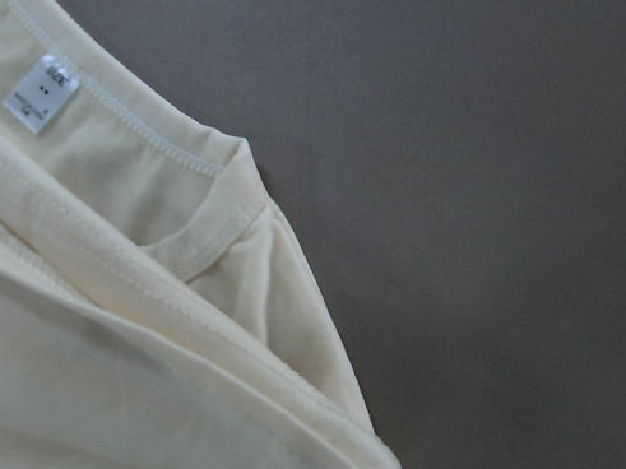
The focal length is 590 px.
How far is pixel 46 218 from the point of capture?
19.7cm

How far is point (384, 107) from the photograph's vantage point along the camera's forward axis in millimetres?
206

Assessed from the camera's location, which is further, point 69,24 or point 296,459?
point 69,24

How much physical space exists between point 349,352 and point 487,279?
5.1 centimetres

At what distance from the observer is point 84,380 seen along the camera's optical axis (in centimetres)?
18.7

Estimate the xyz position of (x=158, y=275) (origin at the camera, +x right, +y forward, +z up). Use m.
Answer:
(-0.049, 0.190, -0.013)

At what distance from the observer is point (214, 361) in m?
0.18

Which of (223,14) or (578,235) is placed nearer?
(578,235)

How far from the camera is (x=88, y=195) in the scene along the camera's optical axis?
21.8cm

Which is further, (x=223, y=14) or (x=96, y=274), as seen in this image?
(x=223, y=14)

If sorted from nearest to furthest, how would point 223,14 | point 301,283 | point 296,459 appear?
point 296,459
point 301,283
point 223,14

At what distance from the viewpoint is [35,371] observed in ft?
0.63

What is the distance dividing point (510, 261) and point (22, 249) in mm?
161

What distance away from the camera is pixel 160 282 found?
188 millimetres

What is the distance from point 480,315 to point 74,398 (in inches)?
5.19

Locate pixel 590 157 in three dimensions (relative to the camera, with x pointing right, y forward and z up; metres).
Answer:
(0.091, 0.190, 0.025)

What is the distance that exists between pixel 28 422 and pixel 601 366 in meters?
0.18

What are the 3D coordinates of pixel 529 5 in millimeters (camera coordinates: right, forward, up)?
(75, 202, 79)

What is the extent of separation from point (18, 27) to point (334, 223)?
0.492 ft

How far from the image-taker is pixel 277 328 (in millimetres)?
194

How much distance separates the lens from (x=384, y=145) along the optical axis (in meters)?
0.20

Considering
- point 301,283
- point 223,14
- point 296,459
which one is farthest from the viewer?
point 223,14

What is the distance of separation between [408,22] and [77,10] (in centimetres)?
13.0
